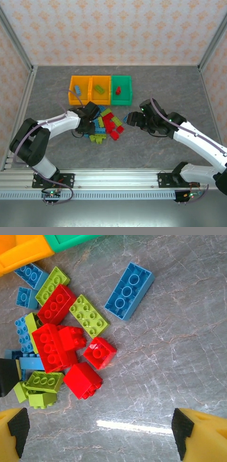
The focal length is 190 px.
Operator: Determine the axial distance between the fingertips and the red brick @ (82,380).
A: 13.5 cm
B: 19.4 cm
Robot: A
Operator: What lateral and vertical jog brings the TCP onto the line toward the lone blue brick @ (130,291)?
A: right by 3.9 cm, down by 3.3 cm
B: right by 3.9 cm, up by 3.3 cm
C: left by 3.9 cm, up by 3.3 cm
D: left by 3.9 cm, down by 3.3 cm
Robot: B
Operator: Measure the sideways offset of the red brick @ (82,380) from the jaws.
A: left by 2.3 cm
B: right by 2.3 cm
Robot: A
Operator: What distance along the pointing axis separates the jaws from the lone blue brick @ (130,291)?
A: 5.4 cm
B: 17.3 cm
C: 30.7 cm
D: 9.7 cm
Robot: B
